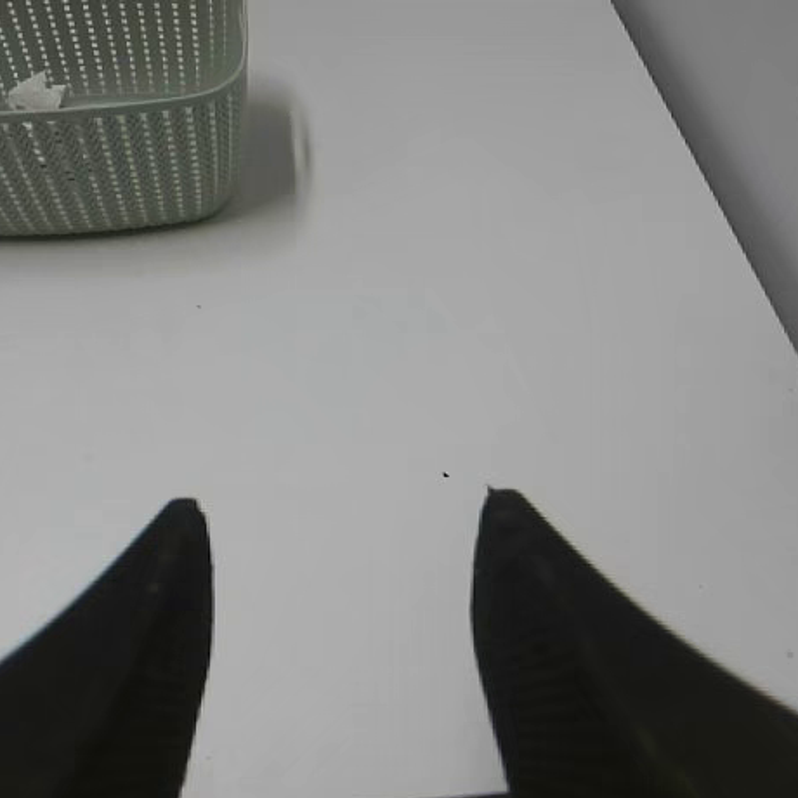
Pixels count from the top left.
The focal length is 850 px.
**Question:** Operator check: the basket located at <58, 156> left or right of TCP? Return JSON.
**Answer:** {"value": "left"}

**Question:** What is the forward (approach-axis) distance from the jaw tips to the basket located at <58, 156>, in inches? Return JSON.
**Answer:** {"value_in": 13.5}

